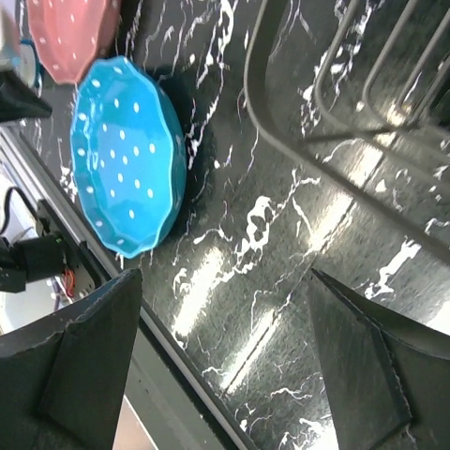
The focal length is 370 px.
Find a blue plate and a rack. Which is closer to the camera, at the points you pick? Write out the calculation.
Blue plate: pixel (127, 149), depth ~ 37.8 cm
Rack: pixel (412, 126), depth ~ 19.7 cm
Comparison: 19.7 < 37.8
Answer: rack
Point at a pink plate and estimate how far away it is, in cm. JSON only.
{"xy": [71, 32], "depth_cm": 42.2}
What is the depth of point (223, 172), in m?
0.30
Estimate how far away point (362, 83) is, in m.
0.21
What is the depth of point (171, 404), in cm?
41.8
